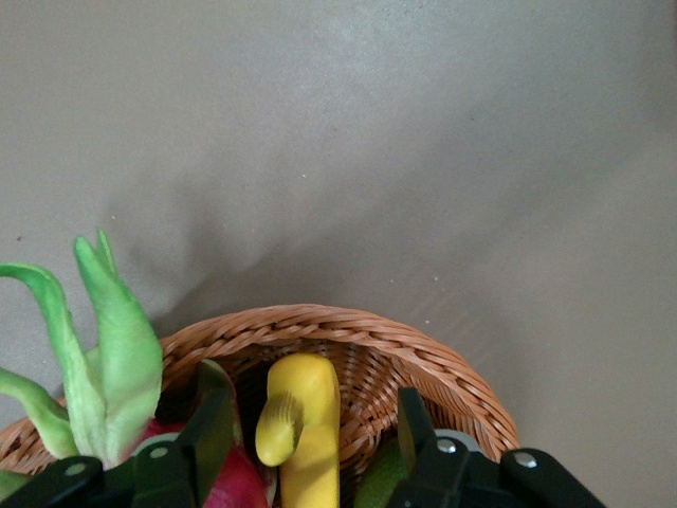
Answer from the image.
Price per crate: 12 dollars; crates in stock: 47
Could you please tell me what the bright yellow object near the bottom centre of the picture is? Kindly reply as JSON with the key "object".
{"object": "banana"}
How far is the spot at (474,484) from where the picture was taken, in cm? Answer in JSON.
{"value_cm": 10.2}
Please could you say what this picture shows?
The picture shows a brown woven basket of colourful produce-like items on a grey surface, with black gripper fingers in the foreground.
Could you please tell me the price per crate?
12 dollars
how much behind the spot at (289,330) is the spot at (396,173)
In cm, please. Answer in JSON.
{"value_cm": 5.8}
What's the camera's distance to the spot at (601,362), in cm? Answer in JSON.
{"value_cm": 28.2}
What distance is the wicker basket at (350,323) from the camera at, in cm? Answer in JSON.
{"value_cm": 18.9}
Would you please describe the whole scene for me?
A round woven basket sits on a plain grey surface, holding a yellow banana, a pinkish-red item with long green leaf-like tips, and a dark green item. Two black gripper fingers reach in from the bottom edge, and soft shadows fall across the surface behind the basket.
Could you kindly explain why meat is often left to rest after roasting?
Resting lets the juices settle back through the meat, so less is lost when it is carved.
